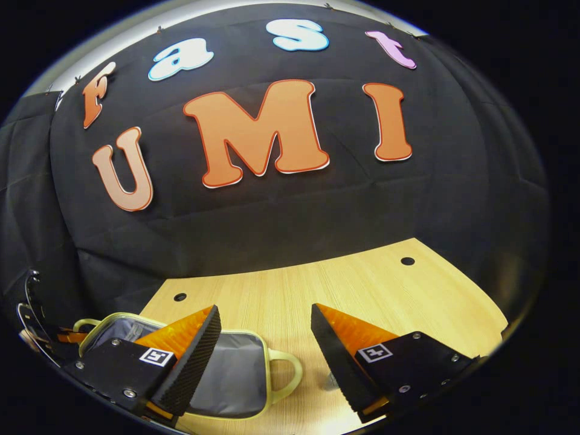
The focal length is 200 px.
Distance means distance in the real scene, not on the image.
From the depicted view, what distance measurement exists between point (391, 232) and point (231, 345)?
0.686 meters

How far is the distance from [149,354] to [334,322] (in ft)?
0.376

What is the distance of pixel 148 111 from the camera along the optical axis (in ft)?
1.202

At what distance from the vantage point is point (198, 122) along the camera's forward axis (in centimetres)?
41.7

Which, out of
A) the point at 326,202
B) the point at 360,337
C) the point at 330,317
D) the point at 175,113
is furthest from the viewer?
the point at 326,202

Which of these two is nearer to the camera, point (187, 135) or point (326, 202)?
point (187, 135)

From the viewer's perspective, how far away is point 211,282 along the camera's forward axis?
651 millimetres

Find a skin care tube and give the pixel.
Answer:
(331, 380)

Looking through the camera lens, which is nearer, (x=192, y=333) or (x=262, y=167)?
(x=192, y=333)

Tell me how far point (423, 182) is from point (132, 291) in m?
1.362

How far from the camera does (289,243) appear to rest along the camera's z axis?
656 mm

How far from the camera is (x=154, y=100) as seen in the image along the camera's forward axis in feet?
1.167

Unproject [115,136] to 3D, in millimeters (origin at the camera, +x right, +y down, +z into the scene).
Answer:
(-531, -304, 373)

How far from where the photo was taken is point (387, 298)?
45.8 centimetres

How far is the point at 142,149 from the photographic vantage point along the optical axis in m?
0.419

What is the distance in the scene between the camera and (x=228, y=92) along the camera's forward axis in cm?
38.9

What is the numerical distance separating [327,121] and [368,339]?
53.4 cm

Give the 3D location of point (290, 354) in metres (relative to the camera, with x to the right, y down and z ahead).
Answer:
(0.017, 0.330, 0.323)
